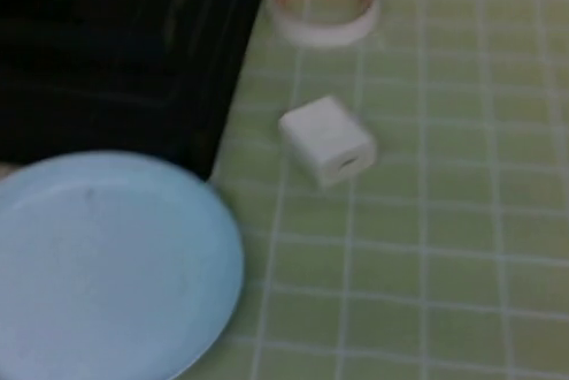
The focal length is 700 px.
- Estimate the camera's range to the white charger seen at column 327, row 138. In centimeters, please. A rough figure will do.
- 48cm
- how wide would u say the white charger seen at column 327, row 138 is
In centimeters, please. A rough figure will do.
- 5cm
